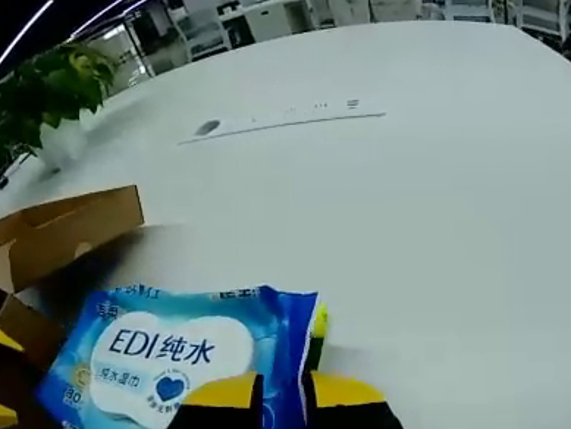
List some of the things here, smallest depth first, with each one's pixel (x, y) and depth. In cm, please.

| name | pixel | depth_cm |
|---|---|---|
| white office chair | [266, 22] | 242.7 |
| white office chair | [203, 35] | 262.4 |

